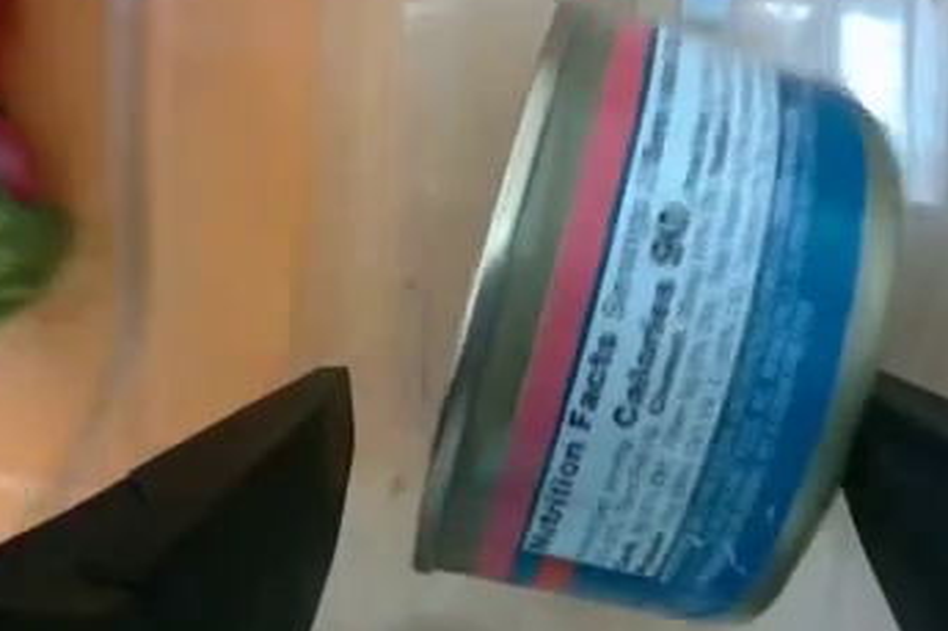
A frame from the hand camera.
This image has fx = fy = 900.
The separation between the fingertips and the blue-and-red labelled can seen at <662, 315> measures 2 cm.
